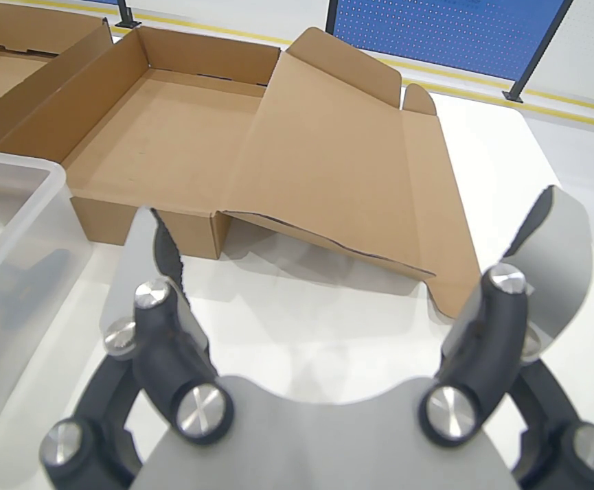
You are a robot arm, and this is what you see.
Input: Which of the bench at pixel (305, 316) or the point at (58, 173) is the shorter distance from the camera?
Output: point at (58, 173)
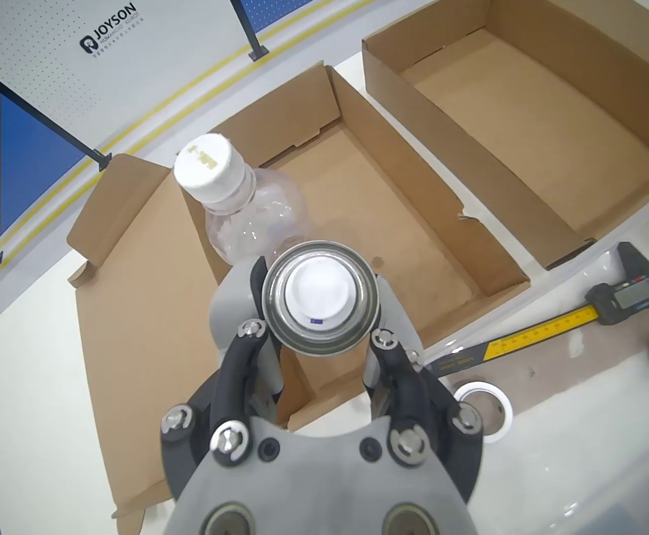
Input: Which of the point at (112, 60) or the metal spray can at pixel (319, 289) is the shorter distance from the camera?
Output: metal spray can at pixel (319, 289)
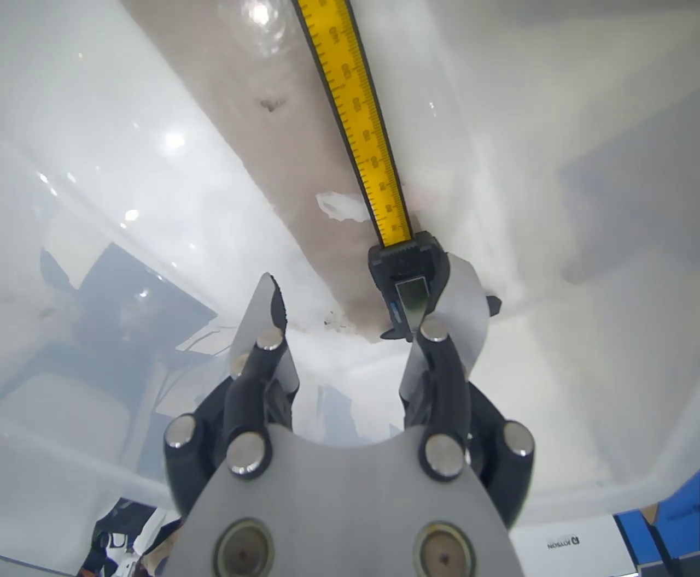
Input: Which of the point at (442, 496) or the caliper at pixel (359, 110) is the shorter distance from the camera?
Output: point at (442, 496)
